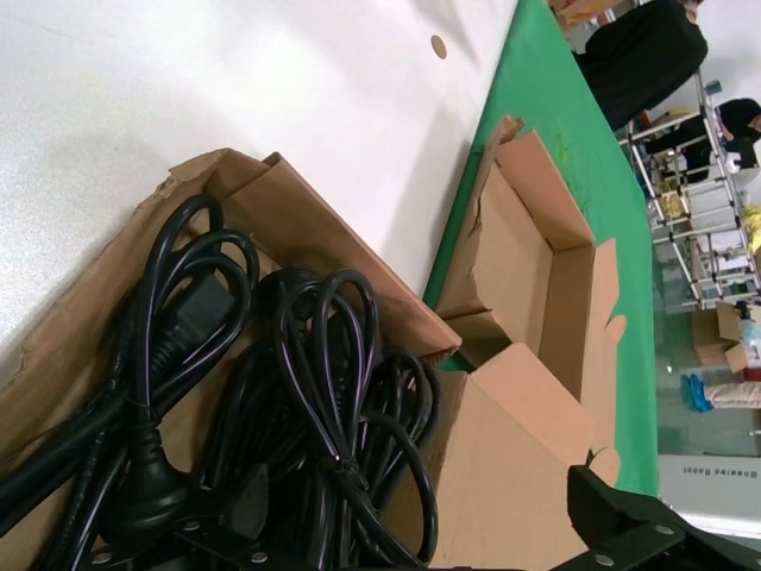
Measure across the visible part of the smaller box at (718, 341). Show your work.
Actual span ≈ 58.2 cm
Opposite edges: (712, 310), (723, 366)
Span in the image = √((723 − 712)² + (366 − 310)²) = 57 px
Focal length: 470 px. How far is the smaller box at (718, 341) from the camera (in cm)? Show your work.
Depth = focal length × actual span ÷ span in the image = 470 × 58.2 ÷ 57 = 479.9 cm
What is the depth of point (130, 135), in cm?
23.4
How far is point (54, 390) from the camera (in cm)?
17.9
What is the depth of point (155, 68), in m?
0.251
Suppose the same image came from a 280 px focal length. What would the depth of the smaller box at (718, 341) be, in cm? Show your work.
Depth = focal length × actual span ÷ span in the image = 280 × 58.2 ÷ 57 = 285.9 cm
